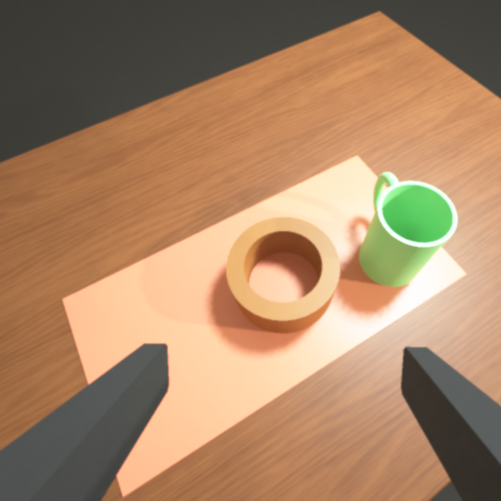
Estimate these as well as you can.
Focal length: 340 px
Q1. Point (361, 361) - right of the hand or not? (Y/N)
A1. Y

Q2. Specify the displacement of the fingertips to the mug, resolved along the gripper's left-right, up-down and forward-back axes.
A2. The hand-frame displacement from the fingertips to the mug is 13.1 centimetres to the right, 3.0 centimetres up and 25.8 centimetres forward.

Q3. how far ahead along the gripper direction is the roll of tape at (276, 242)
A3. Along the gripper's pointing direction, the roll of tape lies ahead of the fingertips by 25.6 centimetres.

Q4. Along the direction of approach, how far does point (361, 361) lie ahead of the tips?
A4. The fingertips would draw even with point (361, 361) after a forward move of 20.6 centimetres.

